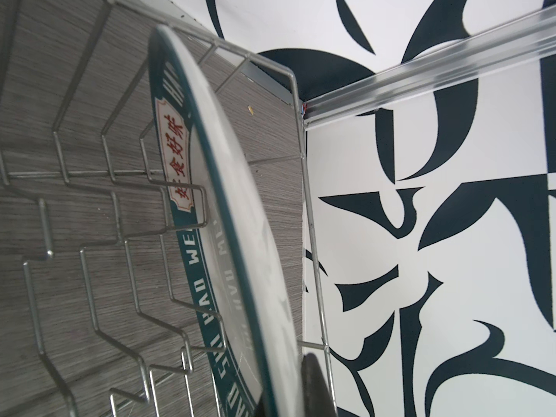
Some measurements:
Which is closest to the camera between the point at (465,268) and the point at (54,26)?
I'd say the point at (54,26).
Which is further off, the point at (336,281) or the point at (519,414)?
The farther one is the point at (336,281).
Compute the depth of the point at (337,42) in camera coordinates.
Depth: 33.3cm.
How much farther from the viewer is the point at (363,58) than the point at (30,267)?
Close to 18.8cm.
